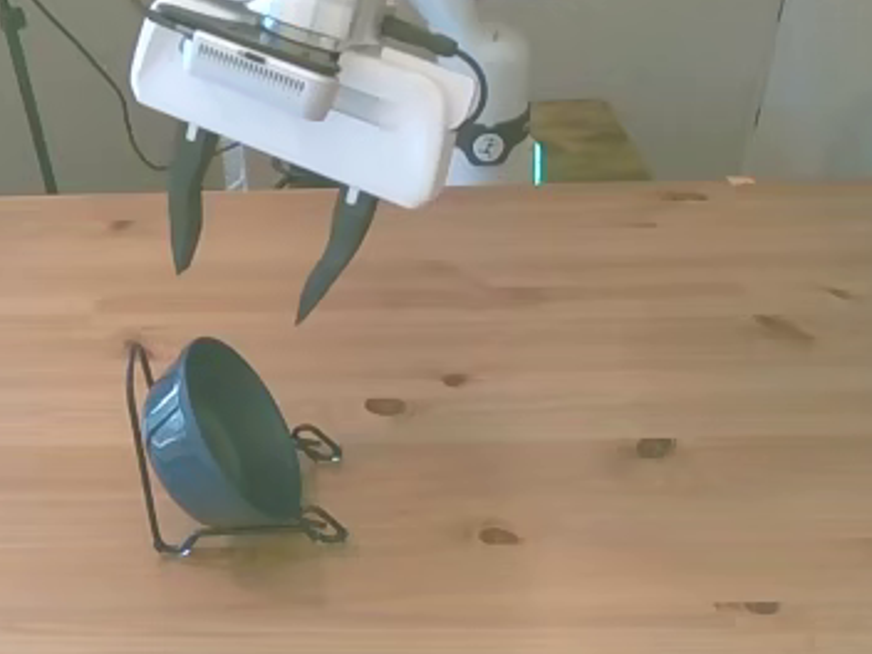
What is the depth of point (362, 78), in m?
0.54
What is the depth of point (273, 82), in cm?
56.2
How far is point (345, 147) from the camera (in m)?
0.55
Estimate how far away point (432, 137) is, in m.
0.53
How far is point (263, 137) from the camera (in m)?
0.57
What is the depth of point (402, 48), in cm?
54.2
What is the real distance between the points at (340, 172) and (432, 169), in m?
0.05
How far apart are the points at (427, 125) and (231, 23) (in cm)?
12.5
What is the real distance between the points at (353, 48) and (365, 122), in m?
0.04
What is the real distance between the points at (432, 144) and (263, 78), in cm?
10.8
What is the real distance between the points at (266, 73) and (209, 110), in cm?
4.3
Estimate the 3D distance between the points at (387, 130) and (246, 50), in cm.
9.7
